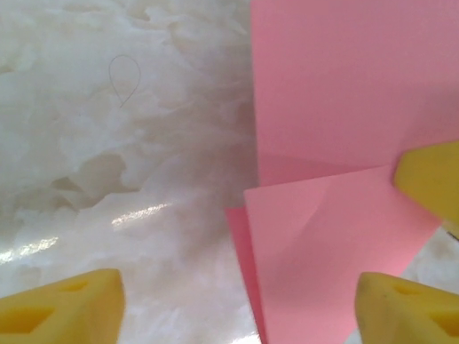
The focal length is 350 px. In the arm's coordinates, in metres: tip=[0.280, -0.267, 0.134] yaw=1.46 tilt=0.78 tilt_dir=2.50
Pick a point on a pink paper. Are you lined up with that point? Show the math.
Pink paper: at (323, 230)
Where the gripper would land, going straight down: (145, 256)
Offset right in the picture ≈ 0.044 m
Offset up in the picture ≈ 0.015 m
Picture right, in the arm's axes = (cos(yaw), sin(yaw)) = (cos(1.46), sin(1.46)) = (0.111, 0.994)
Picture up, in the arm's axes = (-sin(yaw), cos(yaw)) = (-0.994, 0.111)
Move = offset right * picture right + offset up * picture up = 0.044 * (0.111, 0.994) + 0.015 * (-0.994, 0.111) = (-0.010, 0.045) m
New position = tip + move = (0.280, -0.267) + (-0.010, 0.045) = (0.270, -0.222) m
Length of the move = sqrt((-0.010)^2 + 0.045^2) = 0.046 m
Lined up (within 0.02 m)? 0.046 >= 0.02, so no
